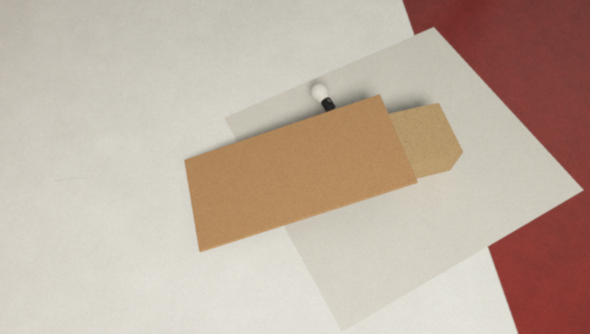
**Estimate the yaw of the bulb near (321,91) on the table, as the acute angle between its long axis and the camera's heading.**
28°

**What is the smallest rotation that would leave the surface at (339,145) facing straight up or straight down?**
12°

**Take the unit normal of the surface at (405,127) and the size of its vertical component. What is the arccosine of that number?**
0°

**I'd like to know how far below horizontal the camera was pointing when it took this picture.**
63°

